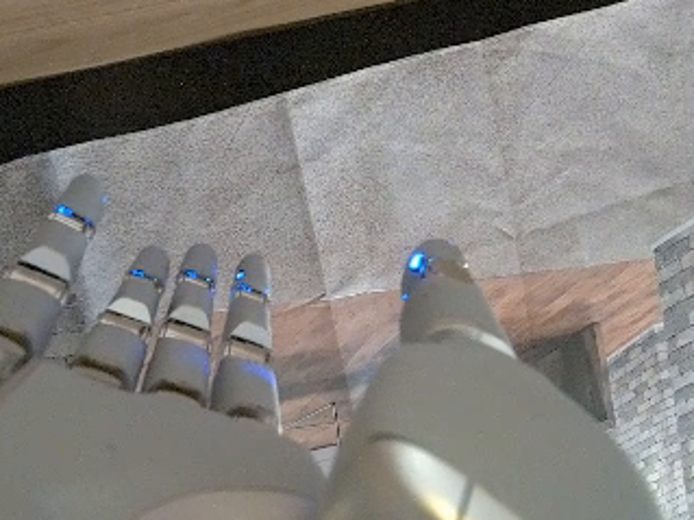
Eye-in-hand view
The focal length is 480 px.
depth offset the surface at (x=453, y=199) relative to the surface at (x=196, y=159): 91 mm.
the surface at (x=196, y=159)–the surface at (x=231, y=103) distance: 73 mm.
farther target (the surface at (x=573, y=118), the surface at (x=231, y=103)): The surface at (x=573, y=118).
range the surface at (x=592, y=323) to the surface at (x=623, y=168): 163 mm.
